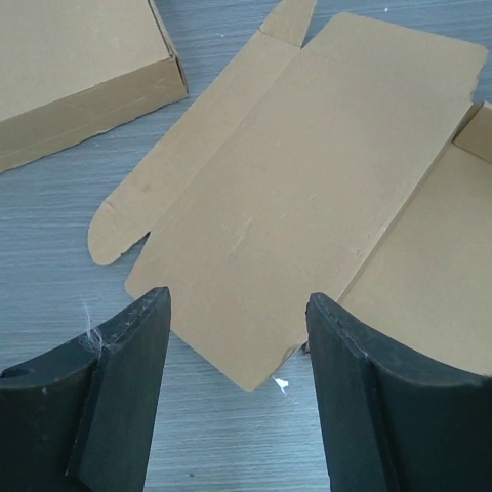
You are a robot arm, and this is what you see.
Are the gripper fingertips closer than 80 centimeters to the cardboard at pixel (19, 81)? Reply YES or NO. YES.
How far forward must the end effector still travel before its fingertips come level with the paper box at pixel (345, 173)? Around 191 millimeters forward.
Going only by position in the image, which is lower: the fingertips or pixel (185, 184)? In the image, the fingertips appear lower than pixel (185, 184).
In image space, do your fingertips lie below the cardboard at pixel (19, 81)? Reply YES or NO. YES.
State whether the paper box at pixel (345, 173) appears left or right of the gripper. The answer is right.
